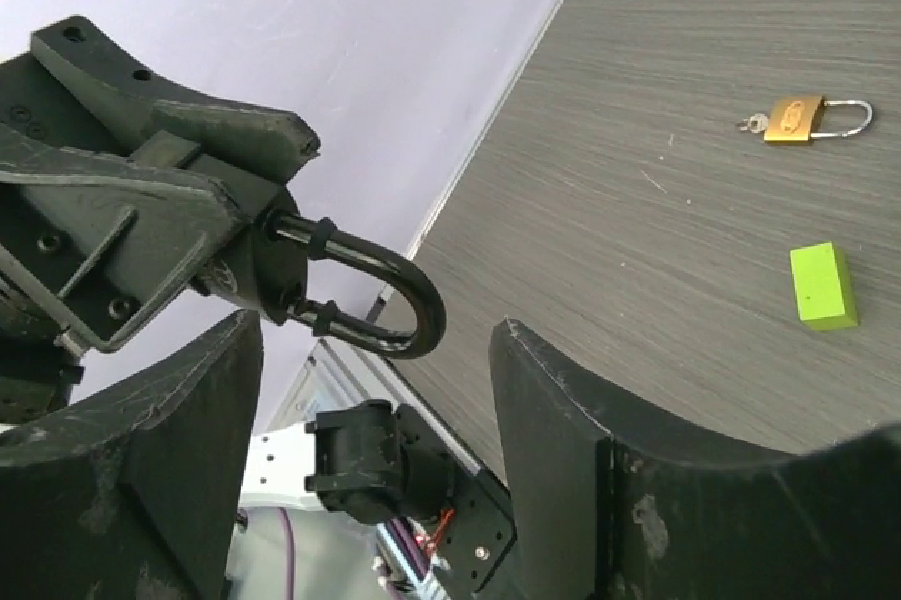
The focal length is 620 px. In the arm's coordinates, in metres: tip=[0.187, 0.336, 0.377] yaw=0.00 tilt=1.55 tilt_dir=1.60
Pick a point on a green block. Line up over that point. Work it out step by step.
Green block: at (818, 260)
Spot straight below the gripper: (866, 551)
Error right in the picture ~ 0.049 m, ignoring height (the point only appears left of the landing spot because of the viewpoint)
Error up in the picture ~ 0.159 m
Picture right, in the arm's axes = (cos(yaw), sin(yaw)) = (cos(0.00), sin(0.00)) = (1.000, 0.000)
Picture up, in the arm's axes = (-sin(yaw), cos(yaw)) = (0.000, 1.000)
Move = error right * picture right + error up * picture up = 0.049 * (1.000, 0.000) + 0.159 * (0.000, 1.000) = (0.049, 0.159) m
Goal = tip + move = (0.187, 0.336) + (0.049, 0.159) = (0.236, 0.495) m
Distance to move = sqrt(0.049**2 + 0.159**2) = 0.166 m
Lined up before moving (within 0.02 m)? 0.166 >= 0.02, so no
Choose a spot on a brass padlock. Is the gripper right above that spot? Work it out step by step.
Brass padlock: at (794, 122)
Spot straight below the gripper: (866, 551)
Error right in the picture ~ 0.076 m, ignoring height (the point only appears left of the landing spot because of the viewpoint)
Error up in the picture ~ 0.275 m
Picture right, in the arm's axes = (cos(yaw), sin(yaw)) = (cos(0.00), sin(0.00)) = (1.000, 0.000)
Picture up, in the arm's axes = (-sin(yaw), cos(yaw)) = (0.000, 1.000)
Move = error right * picture right + error up * picture up = 0.076 * (1.000, 0.000) + 0.275 * (0.000, 1.000) = (0.076, 0.275) m
Goal = tip + move = (0.187, 0.336) + (0.076, 0.275) = (0.263, 0.611) m
Distance to move = sqrt(0.076**2 + 0.275**2) = 0.285 m
Lined up (within 0.02 m)? 0.285 >= 0.02, so no
